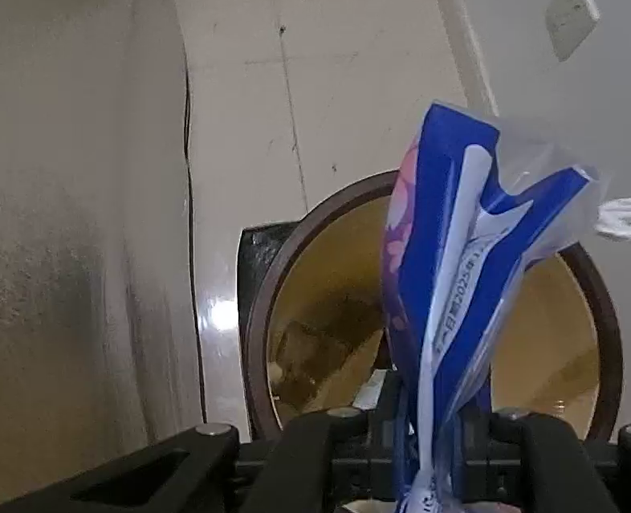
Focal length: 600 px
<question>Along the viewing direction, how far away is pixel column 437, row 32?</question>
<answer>104.6 cm.</answer>
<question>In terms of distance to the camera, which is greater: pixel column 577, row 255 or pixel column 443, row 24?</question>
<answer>Pixel column 443, row 24.</answer>
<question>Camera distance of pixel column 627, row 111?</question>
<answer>60.6 cm.</answer>
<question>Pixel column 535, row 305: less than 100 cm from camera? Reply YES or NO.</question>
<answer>YES.</answer>
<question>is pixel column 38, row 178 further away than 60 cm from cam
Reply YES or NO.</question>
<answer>NO.</answer>
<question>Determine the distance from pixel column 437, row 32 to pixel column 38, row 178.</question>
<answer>92.6 cm.</answer>
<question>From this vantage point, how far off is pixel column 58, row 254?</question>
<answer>30.2 cm.</answer>
